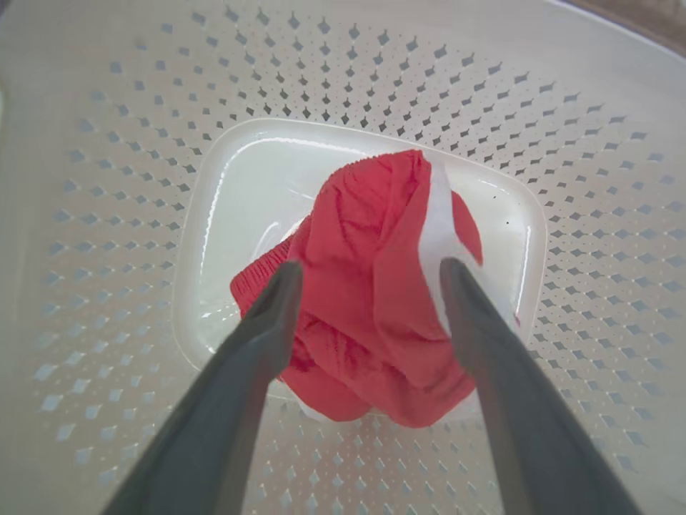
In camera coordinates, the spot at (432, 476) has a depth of 0.205 metres.
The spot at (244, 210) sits 0.260 metres from the camera.
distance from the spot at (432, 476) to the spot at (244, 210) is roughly 0.211 metres
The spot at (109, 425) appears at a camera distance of 0.177 metres.
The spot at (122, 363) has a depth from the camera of 0.197 metres.
